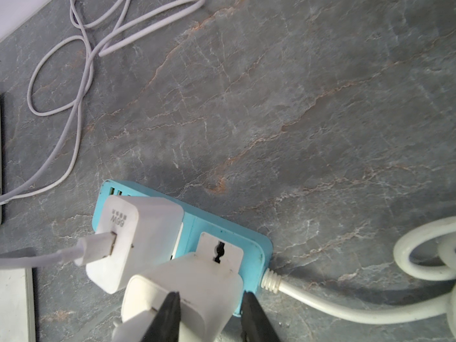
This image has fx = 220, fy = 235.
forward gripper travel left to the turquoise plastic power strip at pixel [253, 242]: 0.049 meters
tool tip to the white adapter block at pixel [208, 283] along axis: 0.020 meters
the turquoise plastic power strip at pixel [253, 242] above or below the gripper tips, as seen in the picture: above
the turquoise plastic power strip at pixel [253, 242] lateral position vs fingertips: right by 0.029 meters
